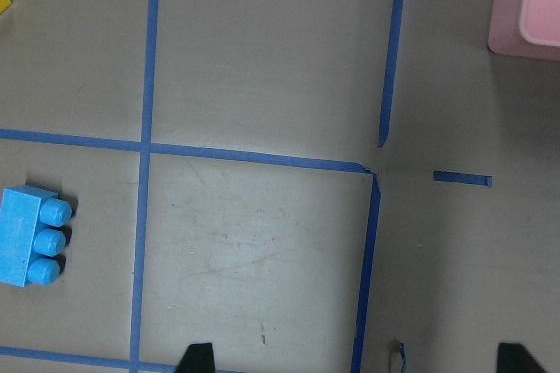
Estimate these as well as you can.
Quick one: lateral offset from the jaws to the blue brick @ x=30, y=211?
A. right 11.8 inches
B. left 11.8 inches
B
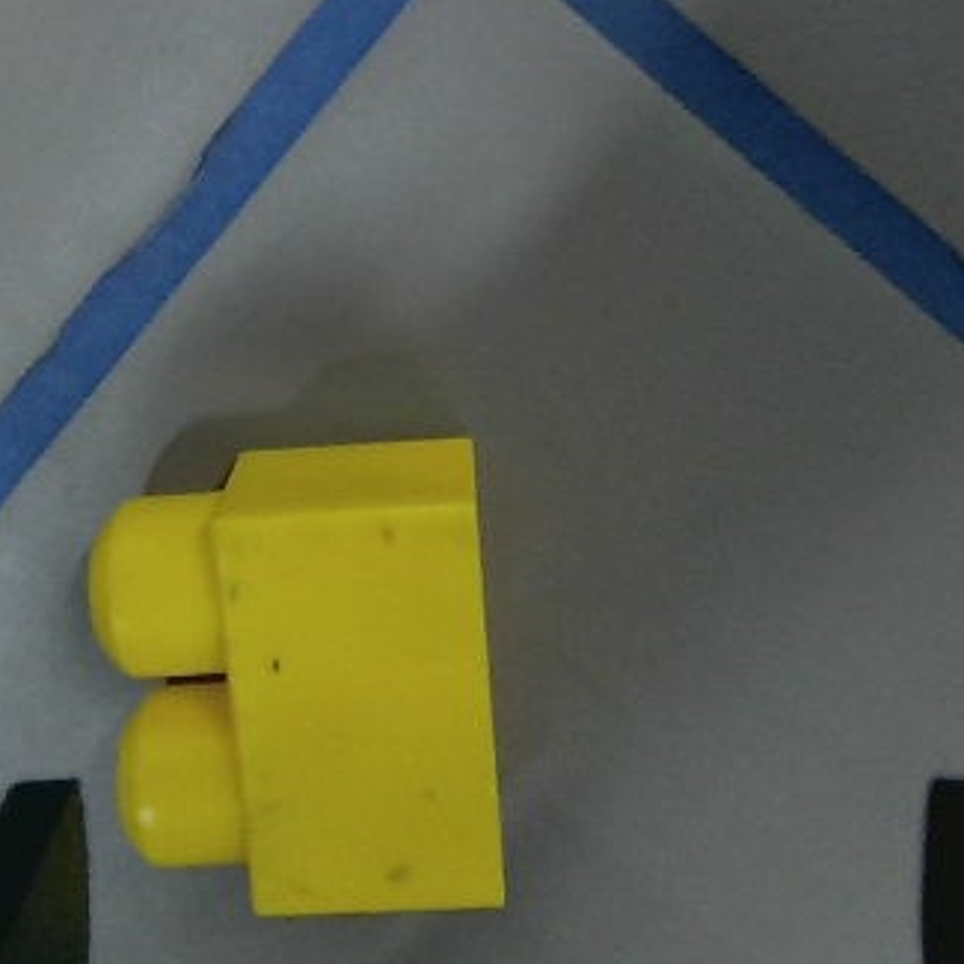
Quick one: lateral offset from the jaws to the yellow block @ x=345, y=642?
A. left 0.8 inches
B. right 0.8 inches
A
